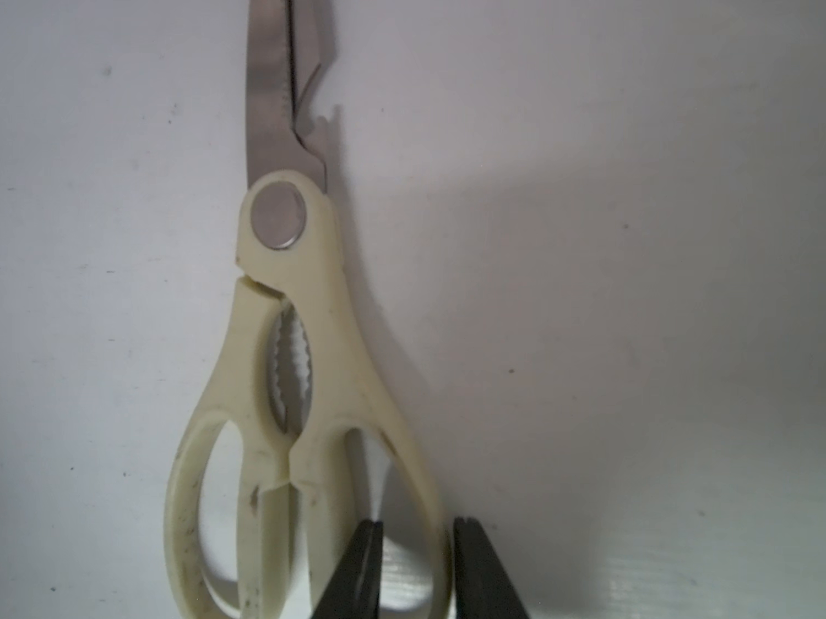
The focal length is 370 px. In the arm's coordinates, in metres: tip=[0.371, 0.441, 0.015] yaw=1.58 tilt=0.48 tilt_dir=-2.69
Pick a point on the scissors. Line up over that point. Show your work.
Scissors: at (289, 248)
Where the gripper would land: (411, 539)
Offset right in the image ~ -0.028 m
Offset up in the image ~ 0.069 m
Image right, in the arm's axes = (cos(yaw), sin(yaw)) = (cos(1.58), sin(1.58)) = (-0.009, 1.000)
Image up, in the arm's axes = (-sin(yaw), cos(yaw)) = (-1.000, -0.009)
Move = offset right * image right + offset up * image up = -0.028 * (-0.009, 1.000) + 0.069 * (-1.000, -0.009) = (-0.069, -0.029) m
Target = tip + move = (0.371, 0.441) + (-0.069, -0.029) = (0.302, 0.412) m
Distance to move = sqrt((-0.069)**2 + (-0.029)**2) = 0.075 m
Lined up already (within 0.02 m)? 0.075 >= 0.02, so no
